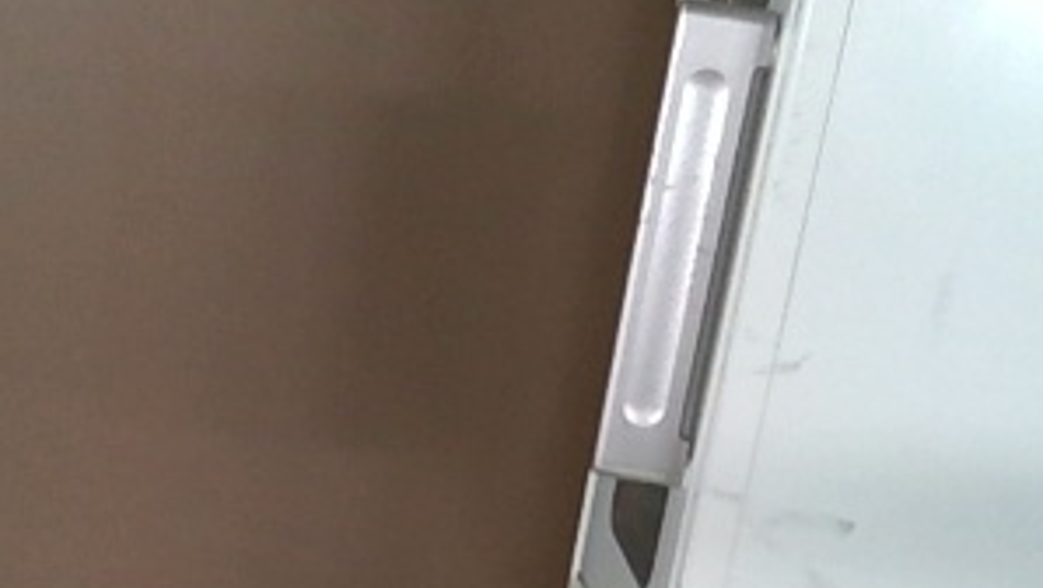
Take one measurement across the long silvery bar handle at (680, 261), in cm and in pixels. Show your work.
Real size ≈ 13.0 cm
Endpoints: (638, 476), (730, 13)
Size in pixels = √((730 − 638)² + (476 − 13)²) = 472 px
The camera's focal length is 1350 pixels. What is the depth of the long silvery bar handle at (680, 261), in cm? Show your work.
Depth = focal length × real size / size in pixels = 1350 × 13.0 / 472 = 37.2 cm
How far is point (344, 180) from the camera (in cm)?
55.4
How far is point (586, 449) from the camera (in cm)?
58.7
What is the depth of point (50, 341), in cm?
56.8
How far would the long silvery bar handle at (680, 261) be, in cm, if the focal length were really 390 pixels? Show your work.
Depth = focal length × real size / size in pixels = 390 × 13.0 / 472 = 10.7 cm
